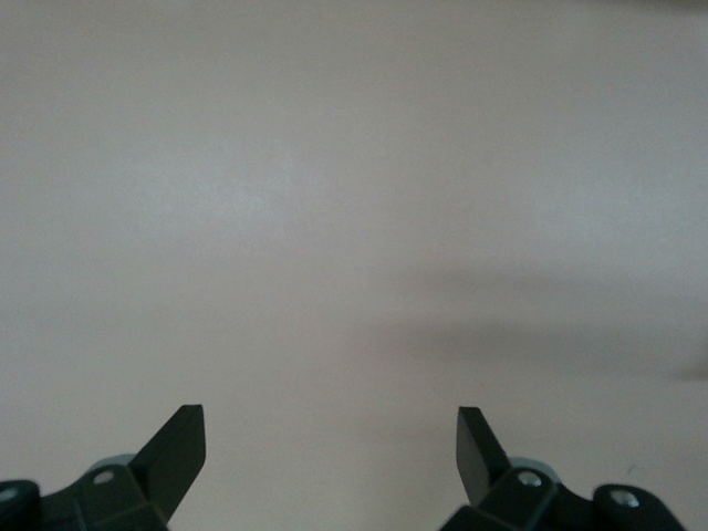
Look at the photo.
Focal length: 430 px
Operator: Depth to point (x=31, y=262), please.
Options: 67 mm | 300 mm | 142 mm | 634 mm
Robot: 634 mm
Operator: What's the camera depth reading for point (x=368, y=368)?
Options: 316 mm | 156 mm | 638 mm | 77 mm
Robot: 638 mm
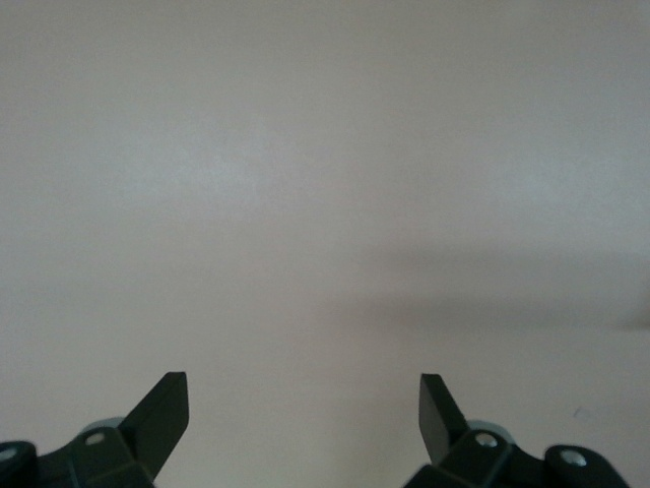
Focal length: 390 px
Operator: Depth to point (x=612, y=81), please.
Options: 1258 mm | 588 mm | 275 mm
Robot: 588 mm
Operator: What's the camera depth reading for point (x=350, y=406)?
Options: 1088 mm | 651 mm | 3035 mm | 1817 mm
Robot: 651 mm
